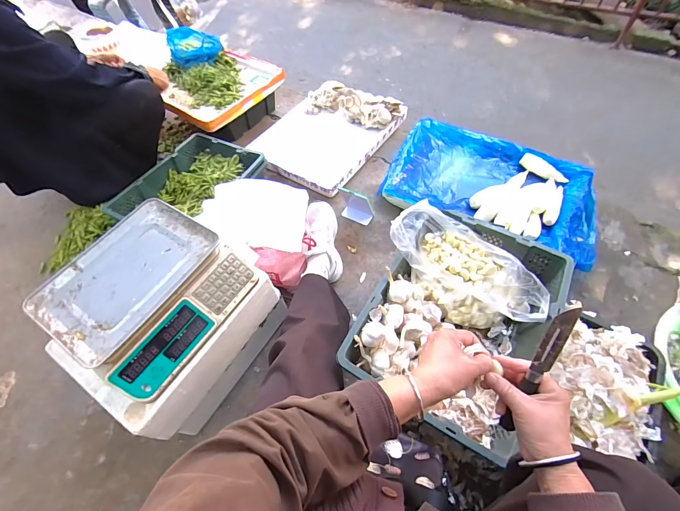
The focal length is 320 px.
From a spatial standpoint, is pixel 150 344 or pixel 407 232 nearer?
pixel 150 344

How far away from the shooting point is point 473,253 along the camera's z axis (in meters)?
0.787

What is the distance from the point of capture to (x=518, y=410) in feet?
1.237

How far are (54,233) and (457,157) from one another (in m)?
1.620

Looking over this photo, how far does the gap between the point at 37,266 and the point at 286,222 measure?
3.118 feet

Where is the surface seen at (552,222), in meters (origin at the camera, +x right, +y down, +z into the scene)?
(0.696, -0.106, 1.058)

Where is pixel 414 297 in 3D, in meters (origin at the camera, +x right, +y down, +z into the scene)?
(0.167, 0.095, 0.726)

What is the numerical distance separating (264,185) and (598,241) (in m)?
1.099

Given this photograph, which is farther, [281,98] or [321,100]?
[281,98]

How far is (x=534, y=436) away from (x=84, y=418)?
1047 mm

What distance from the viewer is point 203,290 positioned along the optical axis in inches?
26.52

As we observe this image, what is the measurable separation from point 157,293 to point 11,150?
37.72 inches

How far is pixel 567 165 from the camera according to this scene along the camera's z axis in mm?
1160

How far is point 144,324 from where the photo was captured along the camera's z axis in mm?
608

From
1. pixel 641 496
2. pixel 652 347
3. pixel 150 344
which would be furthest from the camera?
pixel 652 347

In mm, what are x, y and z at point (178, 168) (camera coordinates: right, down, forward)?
(-620, -333, 1243)

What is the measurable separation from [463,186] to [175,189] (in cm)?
107.8

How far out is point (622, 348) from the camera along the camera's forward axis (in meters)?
0.730

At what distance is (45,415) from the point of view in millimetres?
876

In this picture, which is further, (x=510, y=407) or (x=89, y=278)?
(x=89, y=278)

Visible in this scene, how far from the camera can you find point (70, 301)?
0.640m

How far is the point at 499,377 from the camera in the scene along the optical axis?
0.403 meters

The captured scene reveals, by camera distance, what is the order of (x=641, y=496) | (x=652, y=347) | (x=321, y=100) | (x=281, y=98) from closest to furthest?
1. (x=641, y=496)
2. (x=652, y=347)
3. (x=321, y=100)
4. (x=281, y=98)
